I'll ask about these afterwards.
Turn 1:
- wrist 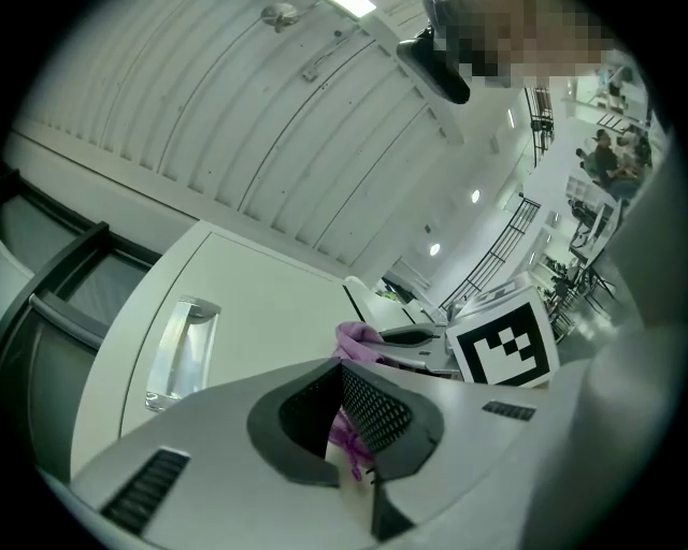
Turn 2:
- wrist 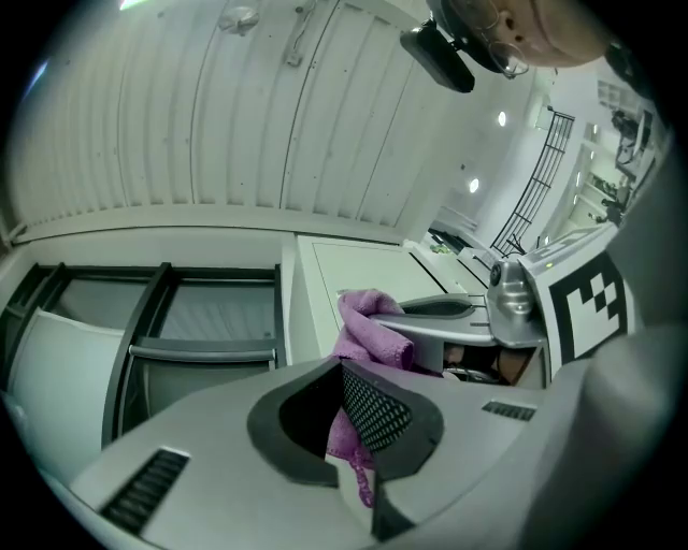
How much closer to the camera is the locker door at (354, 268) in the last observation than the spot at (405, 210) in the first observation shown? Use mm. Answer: 1143 millimetres
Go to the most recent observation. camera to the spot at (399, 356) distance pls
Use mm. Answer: about 95 millimetres
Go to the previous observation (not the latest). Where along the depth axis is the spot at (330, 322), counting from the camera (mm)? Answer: about 247 millimetres
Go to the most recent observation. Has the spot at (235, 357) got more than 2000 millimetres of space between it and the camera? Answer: nope
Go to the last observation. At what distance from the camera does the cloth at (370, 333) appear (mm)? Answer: about 121 millimetres
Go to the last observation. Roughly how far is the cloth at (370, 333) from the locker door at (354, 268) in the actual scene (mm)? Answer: about 209 millimetres
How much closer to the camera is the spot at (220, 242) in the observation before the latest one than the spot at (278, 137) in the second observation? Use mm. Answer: 668 millimetres
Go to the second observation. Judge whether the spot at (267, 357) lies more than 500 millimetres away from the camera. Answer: yep
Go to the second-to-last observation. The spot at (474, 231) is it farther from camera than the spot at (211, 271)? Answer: yep
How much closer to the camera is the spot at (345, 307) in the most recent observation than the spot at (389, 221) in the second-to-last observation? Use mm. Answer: 1412 millimetres
